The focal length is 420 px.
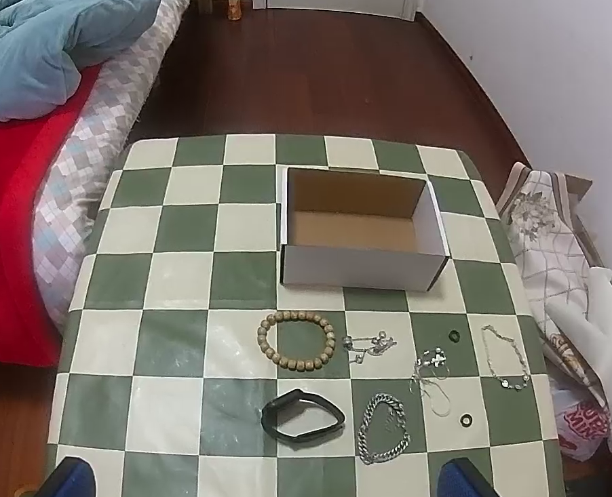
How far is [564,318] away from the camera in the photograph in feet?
2.468

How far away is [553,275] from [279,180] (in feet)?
2.133

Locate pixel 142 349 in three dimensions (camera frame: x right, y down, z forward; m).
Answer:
(-0.174, 0.104, 0.410)

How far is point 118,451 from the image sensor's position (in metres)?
0.340

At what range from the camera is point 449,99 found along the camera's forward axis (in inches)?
65.66

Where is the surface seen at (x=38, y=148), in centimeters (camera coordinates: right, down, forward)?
(-40.4, -17.8, 54.2)

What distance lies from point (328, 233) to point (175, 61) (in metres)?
1.561

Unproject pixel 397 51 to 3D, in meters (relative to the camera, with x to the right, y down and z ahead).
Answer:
(0.471, -1.011, 1.909)

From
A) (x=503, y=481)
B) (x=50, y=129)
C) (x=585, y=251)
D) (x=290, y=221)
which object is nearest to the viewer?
(x=503, y=481)

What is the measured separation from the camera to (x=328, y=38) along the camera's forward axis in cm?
193.2

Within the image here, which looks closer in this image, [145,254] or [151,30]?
[145,254]

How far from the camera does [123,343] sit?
413mm

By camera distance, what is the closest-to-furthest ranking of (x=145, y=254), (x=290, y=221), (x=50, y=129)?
(x=145, y=254), (x=290, y=221), (x=50, y=129)

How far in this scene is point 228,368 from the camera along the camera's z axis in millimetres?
407

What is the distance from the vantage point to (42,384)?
0.781 metres

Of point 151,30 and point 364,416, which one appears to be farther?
point 151,30

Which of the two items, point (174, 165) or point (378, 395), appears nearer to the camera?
point (378, 395)

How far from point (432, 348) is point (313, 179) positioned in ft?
0.796

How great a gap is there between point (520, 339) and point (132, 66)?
0.881 m

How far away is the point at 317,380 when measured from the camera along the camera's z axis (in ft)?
1.341

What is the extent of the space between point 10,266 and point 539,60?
1574mm

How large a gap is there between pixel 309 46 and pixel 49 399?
1.800m

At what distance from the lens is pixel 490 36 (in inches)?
58.67
